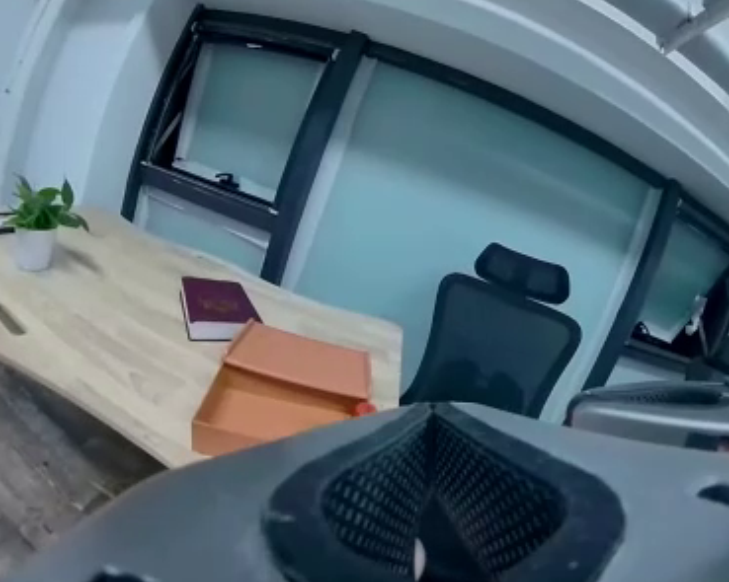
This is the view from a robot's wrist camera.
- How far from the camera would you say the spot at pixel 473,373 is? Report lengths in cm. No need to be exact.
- 95 cm
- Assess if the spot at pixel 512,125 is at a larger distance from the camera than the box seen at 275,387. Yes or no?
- Yes
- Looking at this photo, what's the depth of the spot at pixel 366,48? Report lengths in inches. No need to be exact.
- 43 in
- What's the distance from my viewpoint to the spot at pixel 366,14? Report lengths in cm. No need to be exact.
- 88 cm
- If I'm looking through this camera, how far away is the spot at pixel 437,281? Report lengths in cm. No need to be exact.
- 132 cm
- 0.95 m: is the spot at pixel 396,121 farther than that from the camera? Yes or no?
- Yes
